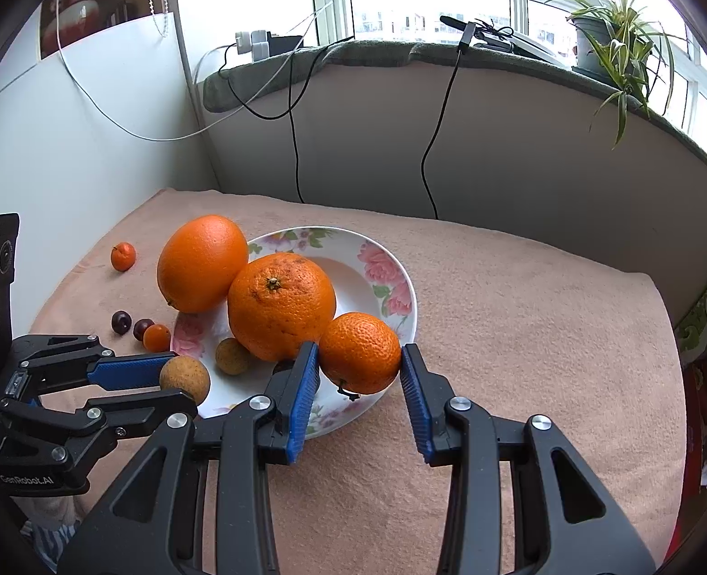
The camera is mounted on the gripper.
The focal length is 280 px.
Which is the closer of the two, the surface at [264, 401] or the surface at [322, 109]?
surface at [264, 401]
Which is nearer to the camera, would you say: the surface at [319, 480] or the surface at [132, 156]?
surface at [319, 480]
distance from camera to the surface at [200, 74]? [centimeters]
39.6
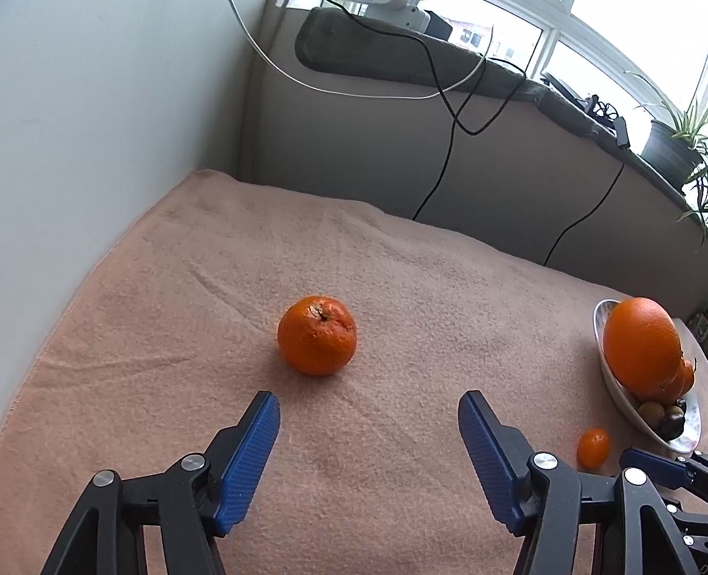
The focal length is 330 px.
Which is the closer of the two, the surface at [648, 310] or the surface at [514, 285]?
surface at [648, 310]
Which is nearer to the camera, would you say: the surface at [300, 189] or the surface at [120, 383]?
surface at [120, 383]
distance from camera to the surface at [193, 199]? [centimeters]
25.6
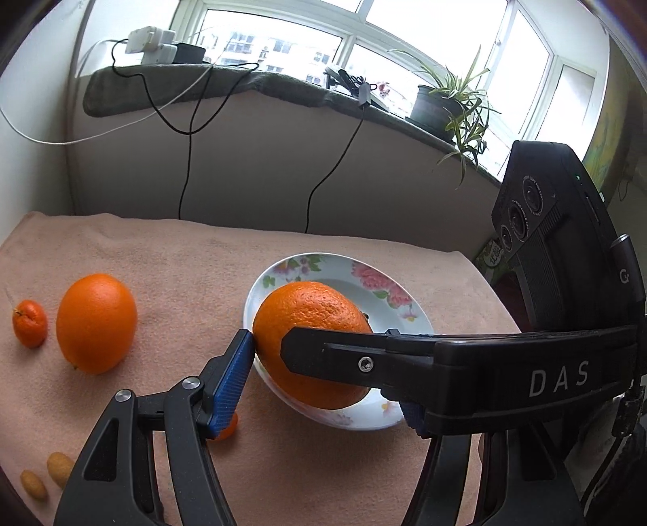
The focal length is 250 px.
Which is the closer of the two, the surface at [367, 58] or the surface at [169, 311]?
surface at [169, 311]
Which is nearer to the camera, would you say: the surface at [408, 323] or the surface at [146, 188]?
surface at [408, 323]
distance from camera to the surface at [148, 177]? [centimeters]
33.2
